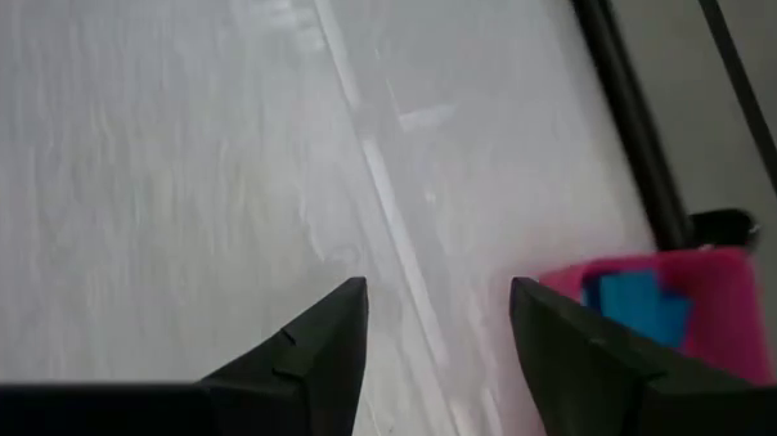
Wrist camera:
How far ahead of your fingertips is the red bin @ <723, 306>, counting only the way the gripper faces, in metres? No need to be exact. 0.15
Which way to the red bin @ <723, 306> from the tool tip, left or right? right
